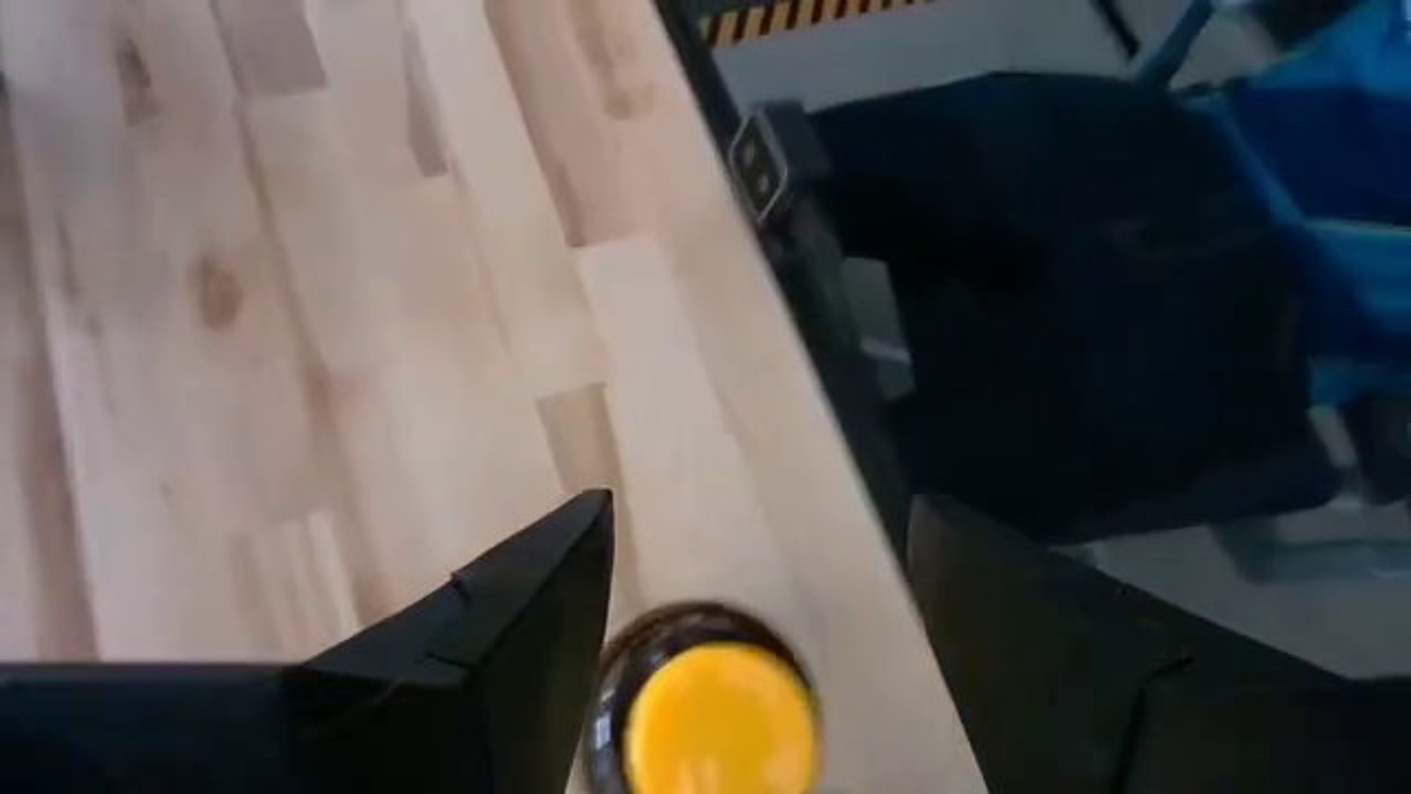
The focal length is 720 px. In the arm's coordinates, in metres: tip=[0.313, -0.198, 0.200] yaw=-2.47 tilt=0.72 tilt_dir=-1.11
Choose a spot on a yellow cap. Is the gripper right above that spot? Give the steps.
Yellow cap: at (722, 731)
Spot straight below the gripper: (649, 615)
Gap right in the picture ≈ 0.007 m
Gap up in the picture ≈ -0.036 m
Picture right, in the arm's axes = (cos(yaw), sin(yaw)) = (cos(-2.47), sin(-2.47)) = (-0.783, -0.622)
Picture up, in the arm's axes = (-sin(yaw), cos(yaw)) = (0.622, -0.783)
Move = gap right * picture right + gap up * picture up = 0.007 * (-0.783, -0.622) + (-0.036) * (0.622, -0.783) = (-0.028, 0.024) m
Target = tip + move = (0.313, -0.198) + (-0.028, 0.024) = (0.285, -0.174) m
Length of the move = sqrt((-0.028)^2 + 0.024^2) = 0.037 m
Lined up (within 0.02 m)? 0.037 >= 0.02, so no
